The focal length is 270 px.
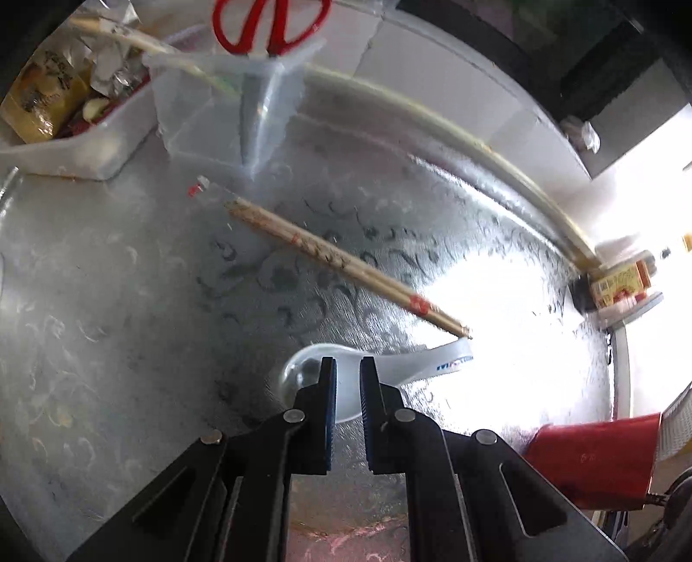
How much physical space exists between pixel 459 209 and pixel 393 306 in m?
0.14

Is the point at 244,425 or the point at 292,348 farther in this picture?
the point at 292,348

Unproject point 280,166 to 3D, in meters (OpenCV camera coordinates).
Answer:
(-0.047, -0.095, 0.174)

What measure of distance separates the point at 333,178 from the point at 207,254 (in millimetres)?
108

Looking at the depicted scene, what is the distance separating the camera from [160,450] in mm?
95

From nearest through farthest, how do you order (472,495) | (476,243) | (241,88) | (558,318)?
1. (472,495)
2. (241,88)
3. (476,243)
4. (558,318)

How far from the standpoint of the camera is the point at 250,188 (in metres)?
0.16

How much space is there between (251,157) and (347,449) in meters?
0.19

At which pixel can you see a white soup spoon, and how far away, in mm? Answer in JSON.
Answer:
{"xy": [432, 363], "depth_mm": 155}

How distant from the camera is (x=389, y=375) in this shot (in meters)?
0.14

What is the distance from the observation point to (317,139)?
0.20 m

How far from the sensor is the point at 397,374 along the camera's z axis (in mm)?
145

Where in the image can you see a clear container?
(203, 116)

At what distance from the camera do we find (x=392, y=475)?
0.434 ft

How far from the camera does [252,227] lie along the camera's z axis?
15.2 centimetres

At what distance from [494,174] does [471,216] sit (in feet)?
0.20

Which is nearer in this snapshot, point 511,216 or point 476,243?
point 476,243

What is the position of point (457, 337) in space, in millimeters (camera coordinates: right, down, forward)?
(82, 30, 180)

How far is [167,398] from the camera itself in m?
0.11
